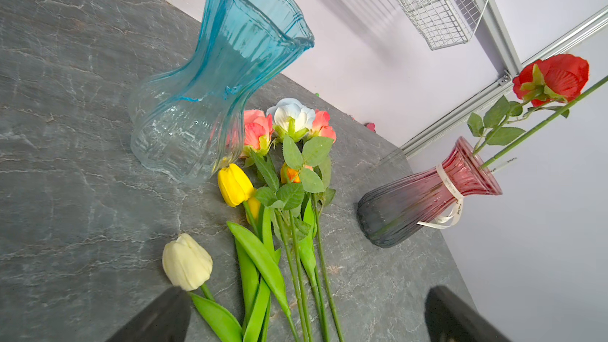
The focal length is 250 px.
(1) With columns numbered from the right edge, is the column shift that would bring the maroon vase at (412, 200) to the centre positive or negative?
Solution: positive
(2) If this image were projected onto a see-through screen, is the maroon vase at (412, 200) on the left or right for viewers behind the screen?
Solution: left
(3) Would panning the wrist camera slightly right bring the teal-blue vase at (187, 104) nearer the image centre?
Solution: no
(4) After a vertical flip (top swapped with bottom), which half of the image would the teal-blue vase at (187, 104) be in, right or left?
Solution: left
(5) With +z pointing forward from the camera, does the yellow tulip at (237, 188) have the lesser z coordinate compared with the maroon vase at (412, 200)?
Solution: yes
